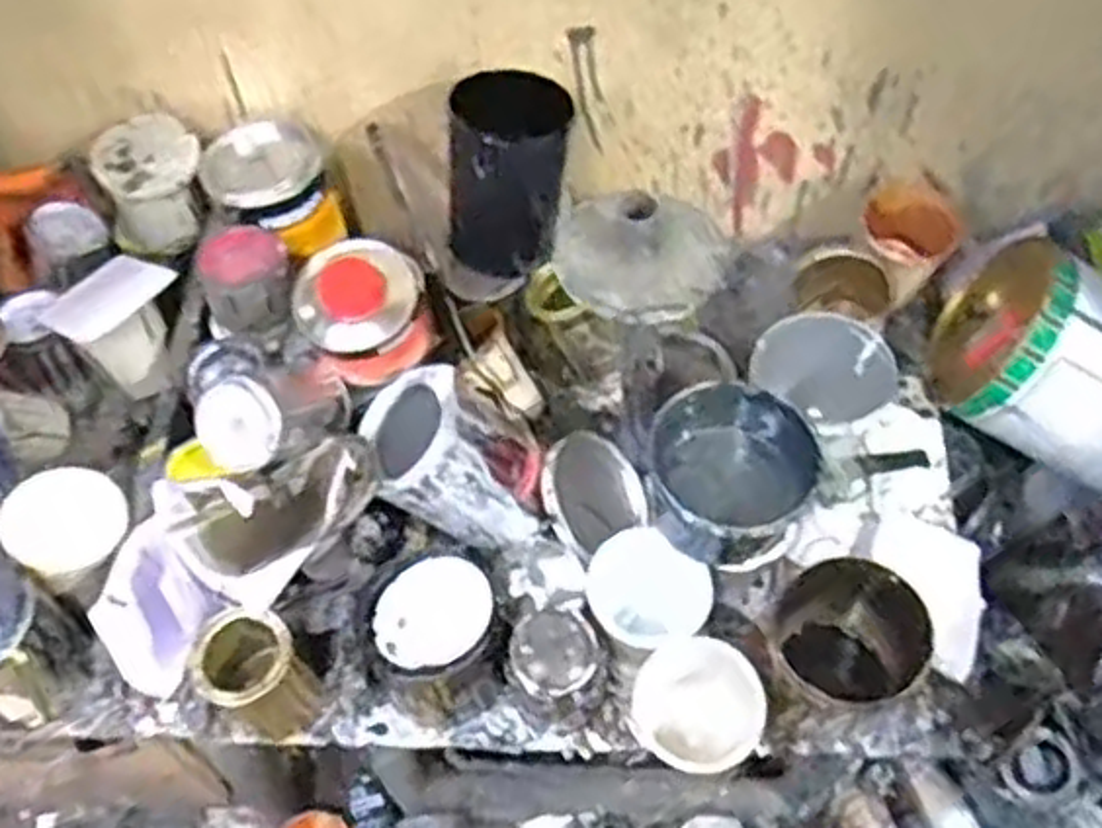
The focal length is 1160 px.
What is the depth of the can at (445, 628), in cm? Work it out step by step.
Edge pixels: (436, 552), (436, 726)
Physical size ≈ 13.2 cm
Size in pixels = 726 − 552 = 174 px
Depth = focal length × physical size / size in pixels = 1160 × 13.2 / 174 = 88.0 cm
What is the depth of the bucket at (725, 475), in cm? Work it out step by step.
Edge pixels: (733, 380), (732, 571)
Physical size ≈ 13.8 cm
Size in pixels = √((733 − 732)² + (571 − 380)²) = 191 px
Depth = focal length × physical size / size in pixels = 1160 × 13.8 / 191 = 83.8 cm
